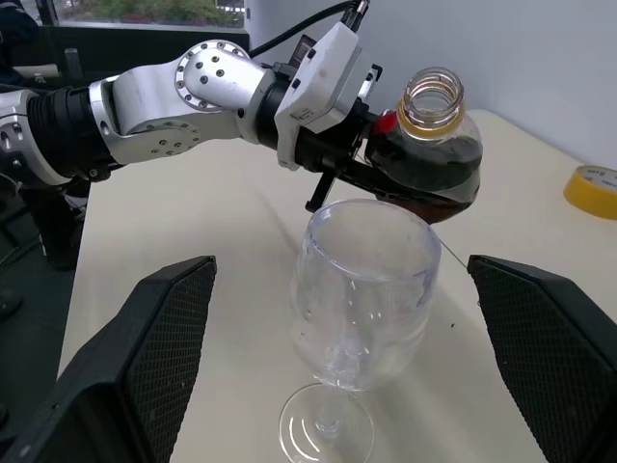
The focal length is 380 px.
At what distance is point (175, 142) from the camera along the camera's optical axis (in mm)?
296

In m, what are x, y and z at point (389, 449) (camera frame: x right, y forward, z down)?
(0.061, 0.270, 0.158)

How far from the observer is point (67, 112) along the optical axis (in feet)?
0.89

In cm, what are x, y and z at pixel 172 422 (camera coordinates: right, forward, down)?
(-2.5, 7.1, 3.7)

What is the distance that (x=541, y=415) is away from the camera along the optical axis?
0.239ft

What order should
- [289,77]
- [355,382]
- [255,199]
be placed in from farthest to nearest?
[255,199]
[289,77]
[355,382]

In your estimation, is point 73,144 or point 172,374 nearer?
point 172,374

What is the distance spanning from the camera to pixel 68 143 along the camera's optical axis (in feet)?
0.90

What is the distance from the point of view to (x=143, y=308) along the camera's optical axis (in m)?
0.07

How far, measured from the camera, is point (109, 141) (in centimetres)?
27.7

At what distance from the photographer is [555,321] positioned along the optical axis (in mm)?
69

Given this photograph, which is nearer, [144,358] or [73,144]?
[144,358]

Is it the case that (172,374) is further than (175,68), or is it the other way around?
(175,68)

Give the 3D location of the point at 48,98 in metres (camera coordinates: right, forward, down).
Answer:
(-0.187, 0.273, -0.096)

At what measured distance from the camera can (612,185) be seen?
21.87 inches

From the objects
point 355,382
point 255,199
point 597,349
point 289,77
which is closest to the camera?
point 597,349

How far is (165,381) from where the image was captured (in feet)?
0.23

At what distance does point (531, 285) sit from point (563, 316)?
10 mm

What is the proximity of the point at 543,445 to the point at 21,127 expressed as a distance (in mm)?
328

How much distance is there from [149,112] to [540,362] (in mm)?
275

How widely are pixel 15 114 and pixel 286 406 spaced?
287mm

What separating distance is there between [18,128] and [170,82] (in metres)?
0.11

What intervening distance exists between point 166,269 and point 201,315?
14mm
